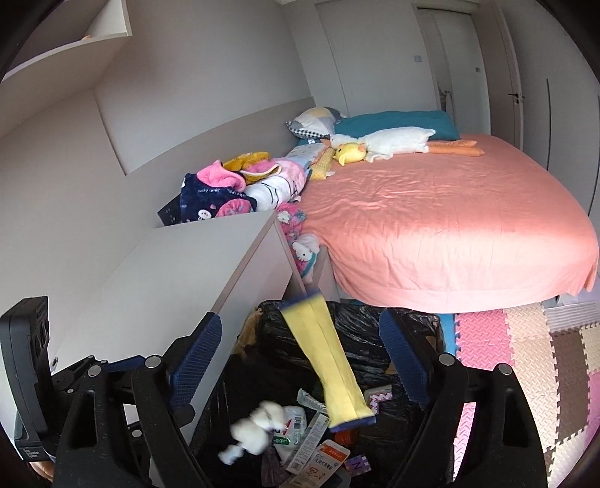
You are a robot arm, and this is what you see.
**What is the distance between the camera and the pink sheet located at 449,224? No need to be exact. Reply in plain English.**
From the viewpoint of this photo, the pink sheet located at 449,224 is 73 centimetres away.

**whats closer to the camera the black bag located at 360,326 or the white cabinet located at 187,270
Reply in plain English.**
In this photo, of the black bag located at 360,326 and the white cabinet located at 187,270, the one closer to the camera is the black bag.

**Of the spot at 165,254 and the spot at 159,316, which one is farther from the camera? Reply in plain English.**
Comparing how far the spot at 159,316 and the spot at 165,254 are from the camera, the farther is the spot at 165,254.

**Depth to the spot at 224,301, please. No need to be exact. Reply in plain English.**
The spot at 224,301 lies at roughly 34 centimetres from the camera.

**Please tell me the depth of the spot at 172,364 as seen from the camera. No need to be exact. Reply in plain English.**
From where the picture was taken, the spot at 172,364 is about 7 centimetres away.

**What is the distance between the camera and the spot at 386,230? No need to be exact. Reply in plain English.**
Looking through the camera, the spot at 386,230 is about 81 centimetres away.

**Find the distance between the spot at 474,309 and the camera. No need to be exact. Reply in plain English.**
Looking through the camera, the spot at 474,309 is about 82 centimetres away.

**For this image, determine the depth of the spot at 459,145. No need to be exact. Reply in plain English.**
The camera is separated from the spot at 459,145 by 115 centimetres.

